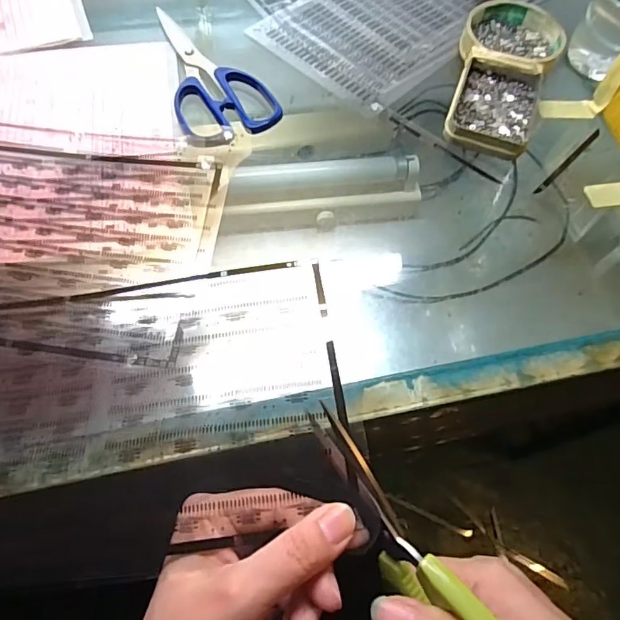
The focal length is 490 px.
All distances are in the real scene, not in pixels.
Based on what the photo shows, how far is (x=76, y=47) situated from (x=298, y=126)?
0.831ft

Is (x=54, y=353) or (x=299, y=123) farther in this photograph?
(x=299, y=123)

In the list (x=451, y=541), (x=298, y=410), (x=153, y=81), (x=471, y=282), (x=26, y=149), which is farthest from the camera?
(x=451, y=541)

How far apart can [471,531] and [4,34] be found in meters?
1.12

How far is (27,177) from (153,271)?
0.416 ft

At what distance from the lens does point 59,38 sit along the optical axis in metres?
0.40

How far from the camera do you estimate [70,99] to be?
370mm

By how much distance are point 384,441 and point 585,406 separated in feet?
1.36

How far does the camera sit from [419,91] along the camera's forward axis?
59.3 centimetres

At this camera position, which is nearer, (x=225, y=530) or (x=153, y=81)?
(x=225, y=530)

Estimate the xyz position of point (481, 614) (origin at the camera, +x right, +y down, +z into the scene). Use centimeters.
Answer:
(6.8, 12.1, 20.8)

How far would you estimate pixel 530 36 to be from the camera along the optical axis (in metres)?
0.44

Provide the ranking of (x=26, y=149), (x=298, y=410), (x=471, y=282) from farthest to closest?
1. (x=471, y=282)
2. (x=26, y=149)
3. (x=298, y=410)

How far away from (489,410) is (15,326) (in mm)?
1002

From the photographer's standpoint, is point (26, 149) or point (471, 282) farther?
point (471, 282)

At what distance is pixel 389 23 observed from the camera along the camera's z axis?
1.439 ft

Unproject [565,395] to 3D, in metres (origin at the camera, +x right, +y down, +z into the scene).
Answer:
(0.527, 0.173, 1.046)

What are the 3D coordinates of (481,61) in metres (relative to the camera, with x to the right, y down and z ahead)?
(0.142, -0.207, 0.395)

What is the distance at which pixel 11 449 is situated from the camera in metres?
0.26

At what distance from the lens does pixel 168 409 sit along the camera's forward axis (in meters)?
0.26

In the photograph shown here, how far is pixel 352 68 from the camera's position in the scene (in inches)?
15.98

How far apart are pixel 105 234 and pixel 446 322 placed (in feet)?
1.10

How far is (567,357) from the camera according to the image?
31.2 cm
